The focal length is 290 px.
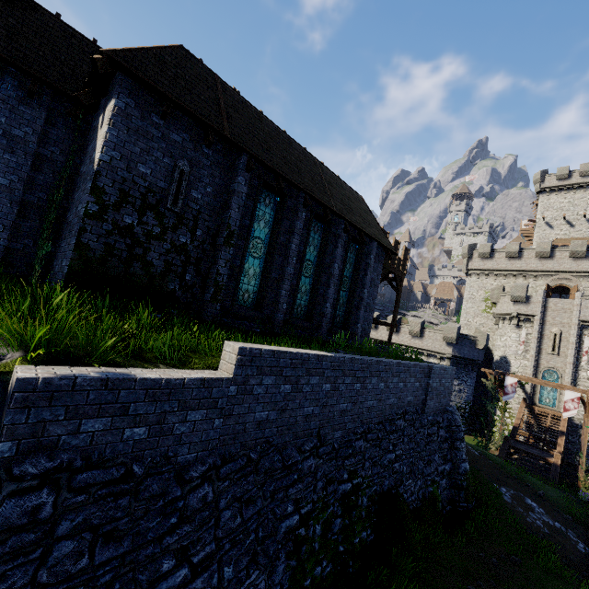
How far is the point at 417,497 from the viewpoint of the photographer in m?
11.1

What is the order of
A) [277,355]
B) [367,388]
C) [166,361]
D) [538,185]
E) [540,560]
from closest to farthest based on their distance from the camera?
1. [166,361]
2. [277,355]
3. [367,388]
4. [540,560]
5. [538,185]

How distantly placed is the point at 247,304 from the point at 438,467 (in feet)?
35.8

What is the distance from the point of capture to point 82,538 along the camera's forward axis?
3.87 metres

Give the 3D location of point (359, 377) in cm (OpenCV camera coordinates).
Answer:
(192, 246, 870)

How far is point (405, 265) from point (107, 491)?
2418 cm

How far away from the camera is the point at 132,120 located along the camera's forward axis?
26.3 feet

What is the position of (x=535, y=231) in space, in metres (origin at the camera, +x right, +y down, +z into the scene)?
(37.16, -9.73, 45.47)

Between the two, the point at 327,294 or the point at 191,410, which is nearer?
the point at 191,410

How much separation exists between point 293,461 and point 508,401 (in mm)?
35551

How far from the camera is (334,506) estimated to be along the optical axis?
7797mm

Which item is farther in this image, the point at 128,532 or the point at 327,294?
the point at 327,294

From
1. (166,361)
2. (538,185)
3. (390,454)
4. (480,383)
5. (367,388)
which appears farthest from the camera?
(538,185)

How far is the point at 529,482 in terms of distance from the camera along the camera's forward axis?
17547mm

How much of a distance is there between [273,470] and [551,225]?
56.1m

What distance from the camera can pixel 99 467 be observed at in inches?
160

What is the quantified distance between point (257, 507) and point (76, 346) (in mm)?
4605

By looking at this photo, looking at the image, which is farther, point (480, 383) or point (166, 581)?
point (480, 383)

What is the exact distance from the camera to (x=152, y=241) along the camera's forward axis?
8.64 m

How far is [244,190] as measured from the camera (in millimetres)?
10203

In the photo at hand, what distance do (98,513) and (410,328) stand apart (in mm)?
36301

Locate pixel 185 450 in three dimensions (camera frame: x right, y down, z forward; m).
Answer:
(-1.84, 2.64, 4.98)

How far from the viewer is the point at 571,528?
14938 millimetres
